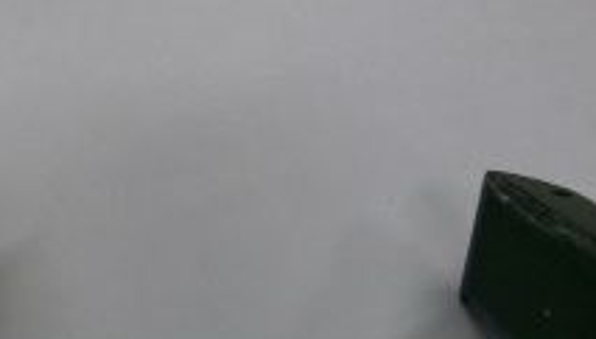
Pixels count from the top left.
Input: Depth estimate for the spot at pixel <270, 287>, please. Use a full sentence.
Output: From where the picture was taken, the spot at pixel <270, 287> is about 10.5 cm away.
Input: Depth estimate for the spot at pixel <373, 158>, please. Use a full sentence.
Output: From where the picture was taken, the spot at pixel <373, 158> is about 12.7 cm away.
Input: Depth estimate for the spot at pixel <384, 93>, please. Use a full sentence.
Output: From where the picture was taken, the spot at pixel <384, 93> is about 13.9 cm away.
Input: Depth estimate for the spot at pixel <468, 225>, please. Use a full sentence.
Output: From where the picture was taken, the spot at pixel <468, 225> is about 12.1 cm away.
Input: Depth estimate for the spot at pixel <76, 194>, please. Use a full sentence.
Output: From where the picture was taken, the spot at pixel <76, 194> is about 10.9 cm away.
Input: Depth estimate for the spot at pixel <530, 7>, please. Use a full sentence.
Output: From where the picture was taken, the spot at pixel <530, 7> is about 16.7 cm away.
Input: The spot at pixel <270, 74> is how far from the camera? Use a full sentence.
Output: The spot at pixel <270, 74> lies at roughly 13.7 cm from the camera.
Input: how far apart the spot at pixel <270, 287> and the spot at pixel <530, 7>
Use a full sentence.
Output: The direct distance between the spot at pixel <270, 287> and the spot at pixel <530, 7> works out to 10.5 cm.
